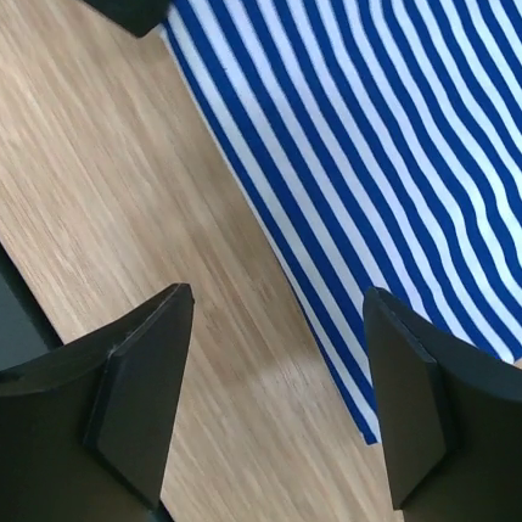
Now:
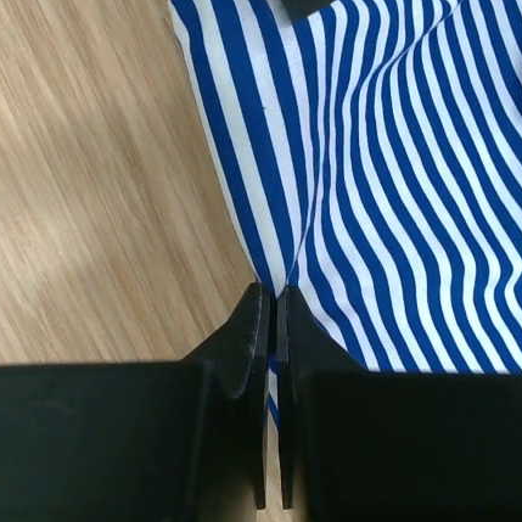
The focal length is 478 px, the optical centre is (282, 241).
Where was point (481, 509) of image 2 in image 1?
on the gripper
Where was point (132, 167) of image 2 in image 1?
[139, 137]
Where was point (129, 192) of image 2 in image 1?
[139, 160]
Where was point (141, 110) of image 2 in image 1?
[142, 86]
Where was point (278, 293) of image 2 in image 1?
moved
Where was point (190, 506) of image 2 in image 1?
on the gripper
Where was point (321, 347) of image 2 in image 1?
on the gripper
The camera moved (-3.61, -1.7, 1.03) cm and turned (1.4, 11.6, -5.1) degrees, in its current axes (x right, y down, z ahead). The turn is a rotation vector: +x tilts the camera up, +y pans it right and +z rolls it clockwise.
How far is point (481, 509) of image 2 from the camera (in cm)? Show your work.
Match in image 1: it moves with the camera, so can't triangulate
Depth by eye ≈ 2.9 cm
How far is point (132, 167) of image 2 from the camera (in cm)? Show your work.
Match in image 1: (139, 137)
Lens distortion: small
Without the rotation = (139, 137) rotated by (-1.4, -11.6, 5.1) degrees = (37, 123)
Parallax in x = 37 − 132 = -95 px
Pixels from centre = 37 − 282 = -245 px
Depth = (focal length × move right − pixels from centre × move ahead) ÷ parallax = (478 × (-3.61) − (-245) × 1.03) ÷ (-95) = (-1725.58 − (-252.35)) ÷ (-95) = -1473.23 ÷ (-95) = 15.5 cm
